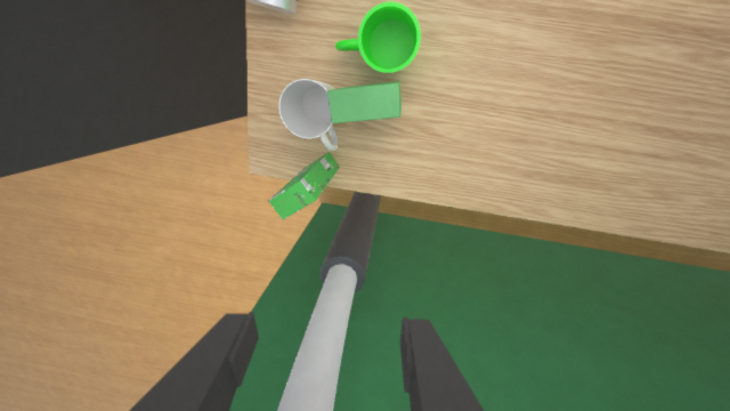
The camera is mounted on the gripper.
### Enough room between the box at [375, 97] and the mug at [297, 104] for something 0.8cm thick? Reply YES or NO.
NO

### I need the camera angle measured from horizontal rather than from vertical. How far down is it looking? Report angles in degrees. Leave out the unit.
67

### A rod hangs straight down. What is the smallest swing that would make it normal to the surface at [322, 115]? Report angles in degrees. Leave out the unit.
0

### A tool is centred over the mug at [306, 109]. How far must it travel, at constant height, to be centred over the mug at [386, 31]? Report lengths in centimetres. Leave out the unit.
13.8

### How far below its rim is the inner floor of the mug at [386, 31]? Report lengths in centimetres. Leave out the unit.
8.1

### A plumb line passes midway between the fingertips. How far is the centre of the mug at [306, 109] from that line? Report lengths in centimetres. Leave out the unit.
11.5

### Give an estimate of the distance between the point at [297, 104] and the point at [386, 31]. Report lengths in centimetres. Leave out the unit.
17.0

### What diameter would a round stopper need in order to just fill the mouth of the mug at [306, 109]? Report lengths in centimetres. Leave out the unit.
7.5

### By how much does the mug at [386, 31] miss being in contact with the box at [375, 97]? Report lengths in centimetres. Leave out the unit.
1.2

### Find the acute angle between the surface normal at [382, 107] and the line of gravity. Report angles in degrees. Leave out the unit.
0

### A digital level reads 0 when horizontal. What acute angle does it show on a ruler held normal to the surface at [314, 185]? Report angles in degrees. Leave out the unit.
0

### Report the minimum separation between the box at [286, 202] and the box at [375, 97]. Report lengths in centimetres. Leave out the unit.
7.7

